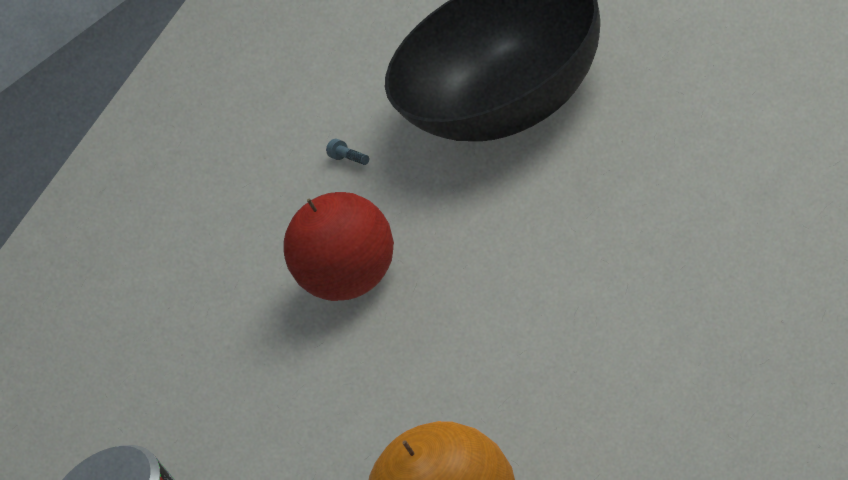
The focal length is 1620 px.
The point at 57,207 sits 1.37 metres from the camera.
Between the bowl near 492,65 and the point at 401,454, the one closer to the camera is the point at 401,454.
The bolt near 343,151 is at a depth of 1.22 metres.
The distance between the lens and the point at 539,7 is 1.21 metres.
